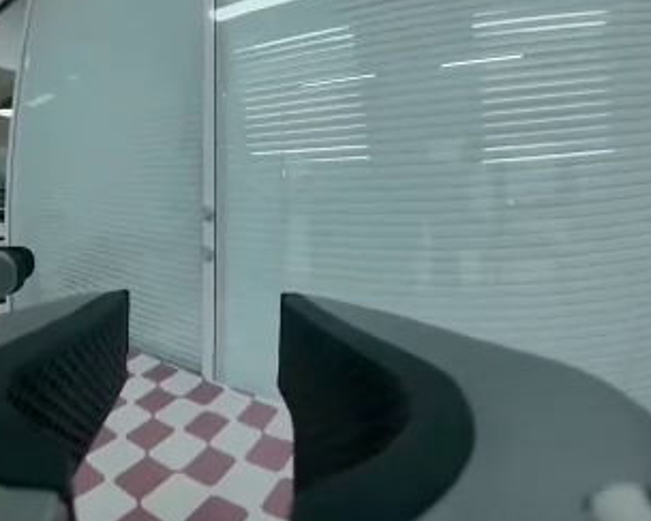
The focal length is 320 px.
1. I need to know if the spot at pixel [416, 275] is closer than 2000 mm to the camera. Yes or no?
yes
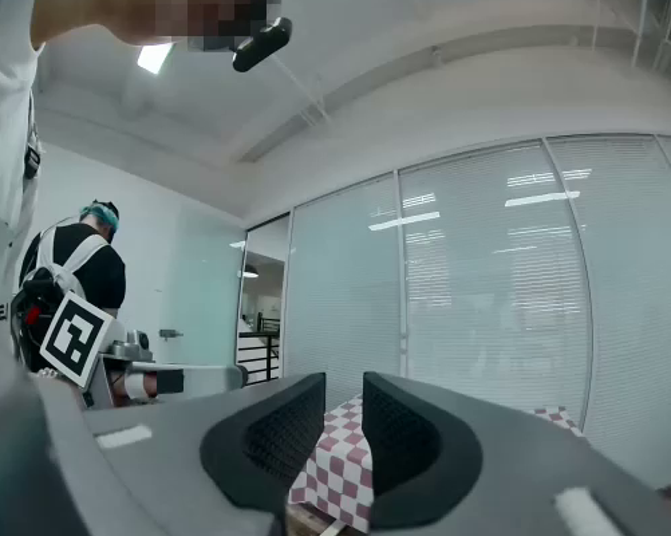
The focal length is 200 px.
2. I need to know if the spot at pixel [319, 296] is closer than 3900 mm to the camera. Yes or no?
yes
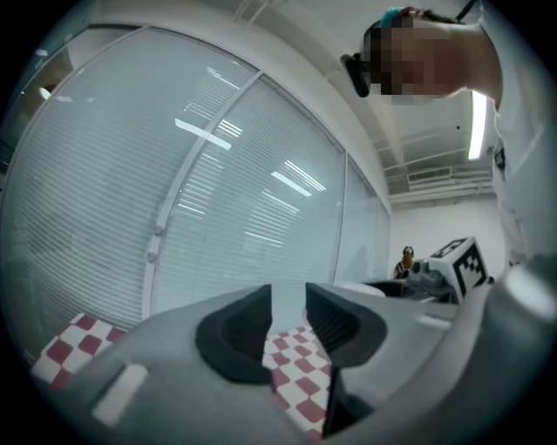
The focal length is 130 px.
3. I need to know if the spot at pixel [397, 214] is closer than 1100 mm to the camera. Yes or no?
no
